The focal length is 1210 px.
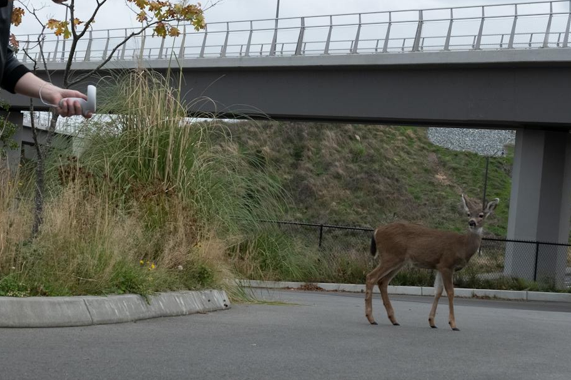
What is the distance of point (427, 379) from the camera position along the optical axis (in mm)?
7421

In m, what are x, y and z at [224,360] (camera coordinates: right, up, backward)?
(-0.39, -1.09, -7.65)

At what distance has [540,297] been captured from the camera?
107ft

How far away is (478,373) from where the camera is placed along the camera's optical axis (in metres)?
7.95

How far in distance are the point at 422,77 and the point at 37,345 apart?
32.0m

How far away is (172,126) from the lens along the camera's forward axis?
13.7 meters

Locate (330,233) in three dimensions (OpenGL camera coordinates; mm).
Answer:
(1451, -1408, -38847)

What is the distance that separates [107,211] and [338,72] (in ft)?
98.8

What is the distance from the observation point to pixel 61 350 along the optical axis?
299 inches

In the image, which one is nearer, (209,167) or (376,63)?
(209,167)

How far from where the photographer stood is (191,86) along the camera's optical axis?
147 ft

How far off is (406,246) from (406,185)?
59.0 meters

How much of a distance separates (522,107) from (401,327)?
26059mm

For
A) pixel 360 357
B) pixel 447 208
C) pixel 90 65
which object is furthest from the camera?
pixel 447 208

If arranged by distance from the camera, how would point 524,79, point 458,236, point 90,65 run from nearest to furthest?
point 458,236 < point 524,79 < point 90,65

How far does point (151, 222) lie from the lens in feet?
42.4

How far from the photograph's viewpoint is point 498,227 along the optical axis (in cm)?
6585

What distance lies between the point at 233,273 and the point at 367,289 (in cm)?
196

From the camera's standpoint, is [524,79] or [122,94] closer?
[122,94]

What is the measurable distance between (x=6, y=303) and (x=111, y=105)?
18.4 feet

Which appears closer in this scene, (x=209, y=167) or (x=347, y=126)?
(x=209, y=167)

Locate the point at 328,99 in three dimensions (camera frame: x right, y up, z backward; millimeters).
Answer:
(1456, 3096, -41422)

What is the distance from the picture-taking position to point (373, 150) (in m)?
75.5
